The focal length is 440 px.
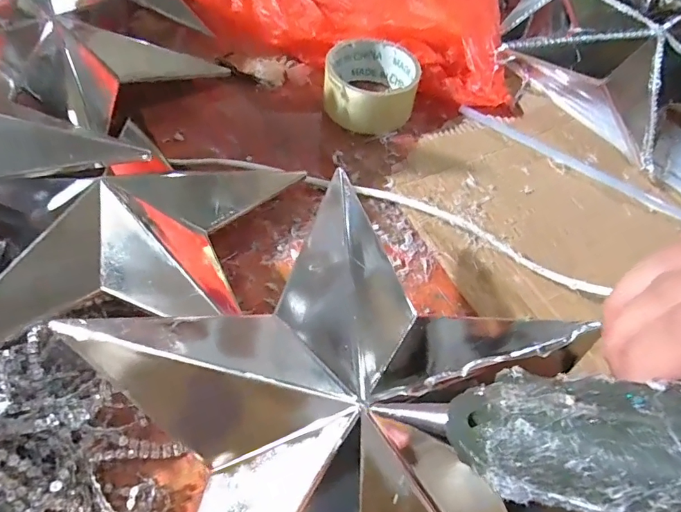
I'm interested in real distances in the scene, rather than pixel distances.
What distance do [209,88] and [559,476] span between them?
0.409 m

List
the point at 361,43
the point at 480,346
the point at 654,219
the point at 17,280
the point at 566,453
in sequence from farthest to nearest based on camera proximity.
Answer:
the point at 361,43, the point at 654,219, the point at 17,280, the point at 480,346, the point at 566,453

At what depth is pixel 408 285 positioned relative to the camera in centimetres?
31.4

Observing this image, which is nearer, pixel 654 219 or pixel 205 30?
pixel 654 219

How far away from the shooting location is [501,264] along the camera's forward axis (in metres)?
0.326

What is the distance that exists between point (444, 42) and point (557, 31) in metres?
0.180

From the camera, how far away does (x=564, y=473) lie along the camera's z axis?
4.19 inches

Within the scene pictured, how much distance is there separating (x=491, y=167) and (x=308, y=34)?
0.702 ft

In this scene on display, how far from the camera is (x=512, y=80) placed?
46.0 centimetres

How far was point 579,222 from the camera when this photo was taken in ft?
1.150

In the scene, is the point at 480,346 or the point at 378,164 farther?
the point at 378,164

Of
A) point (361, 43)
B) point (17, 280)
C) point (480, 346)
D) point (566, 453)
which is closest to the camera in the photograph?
point (566, 453)

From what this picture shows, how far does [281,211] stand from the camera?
338 mm

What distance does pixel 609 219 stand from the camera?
35.5cm

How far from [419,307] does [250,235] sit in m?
0.133

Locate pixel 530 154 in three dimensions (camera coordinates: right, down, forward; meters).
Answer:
(0.171, -0.092, 0.396)

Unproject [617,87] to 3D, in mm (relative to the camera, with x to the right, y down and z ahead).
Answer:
(285, -173, 453)

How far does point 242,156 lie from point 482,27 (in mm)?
277

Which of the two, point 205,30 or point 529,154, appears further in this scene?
point 205,30

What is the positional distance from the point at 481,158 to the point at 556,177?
0.065 meters

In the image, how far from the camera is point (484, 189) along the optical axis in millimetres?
362

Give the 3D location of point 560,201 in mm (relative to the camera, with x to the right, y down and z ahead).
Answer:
(182, -45, 363)

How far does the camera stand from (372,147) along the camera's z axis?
15.31 inches
